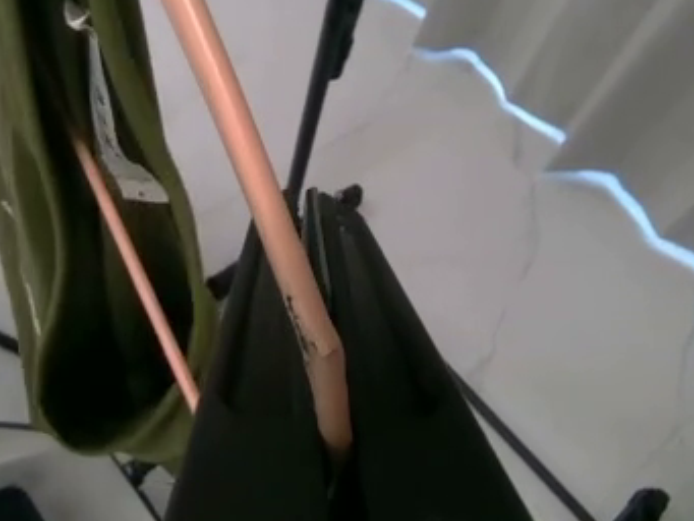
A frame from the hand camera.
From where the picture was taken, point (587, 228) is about 5 ft away.
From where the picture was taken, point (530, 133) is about 5 ft away.
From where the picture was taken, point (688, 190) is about 4 ft away.
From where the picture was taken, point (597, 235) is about 5 ft away.
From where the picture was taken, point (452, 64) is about 5 ft away.
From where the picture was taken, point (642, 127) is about 4 ft away.
